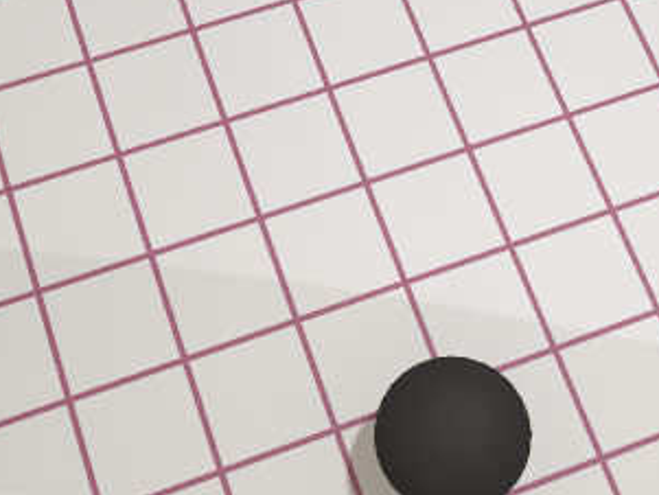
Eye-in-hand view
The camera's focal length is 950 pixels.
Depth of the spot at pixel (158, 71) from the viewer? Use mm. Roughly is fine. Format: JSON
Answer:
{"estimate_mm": 317}
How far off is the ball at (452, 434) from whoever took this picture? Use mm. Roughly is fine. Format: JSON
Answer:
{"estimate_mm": 233}
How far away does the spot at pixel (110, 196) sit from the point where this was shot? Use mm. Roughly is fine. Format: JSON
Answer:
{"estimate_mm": 303}
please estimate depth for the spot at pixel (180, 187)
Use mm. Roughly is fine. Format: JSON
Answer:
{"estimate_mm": 303}
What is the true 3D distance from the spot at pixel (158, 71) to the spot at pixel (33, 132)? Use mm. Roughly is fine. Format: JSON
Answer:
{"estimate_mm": 44}
